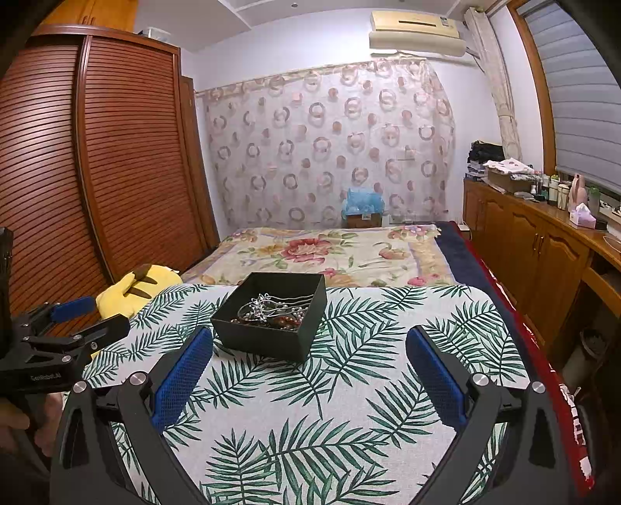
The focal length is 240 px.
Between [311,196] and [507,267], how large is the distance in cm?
173.9

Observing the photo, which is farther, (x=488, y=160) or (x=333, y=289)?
(x=488, y=160)

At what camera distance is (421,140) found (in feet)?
5.60

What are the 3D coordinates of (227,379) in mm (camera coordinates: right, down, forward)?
(-105, 150, 268)

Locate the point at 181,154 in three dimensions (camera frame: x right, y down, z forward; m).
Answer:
(-0.755, -0.633, 1.165)

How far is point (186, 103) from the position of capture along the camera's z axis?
1.66 m

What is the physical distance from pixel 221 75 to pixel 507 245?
2.85 meters

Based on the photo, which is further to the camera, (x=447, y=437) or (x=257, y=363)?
(x=257, y=363)

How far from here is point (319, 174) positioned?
6.742 feet

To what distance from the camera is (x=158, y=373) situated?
2.70 inches

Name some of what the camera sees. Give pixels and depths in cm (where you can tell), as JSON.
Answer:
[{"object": "box", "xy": [271, 315], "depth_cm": 33.2}, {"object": "wooden louvered wardrobe", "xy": [97, 155]}]

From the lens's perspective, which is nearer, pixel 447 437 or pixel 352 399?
pixel 447 437

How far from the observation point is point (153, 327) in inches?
14.78

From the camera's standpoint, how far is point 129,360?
29.7 centimetres

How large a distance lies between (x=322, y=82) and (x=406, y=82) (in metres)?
0.74

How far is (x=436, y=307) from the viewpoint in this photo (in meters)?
0.33

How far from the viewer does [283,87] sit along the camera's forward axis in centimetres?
172.2

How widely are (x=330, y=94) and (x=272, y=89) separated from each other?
1.738ft
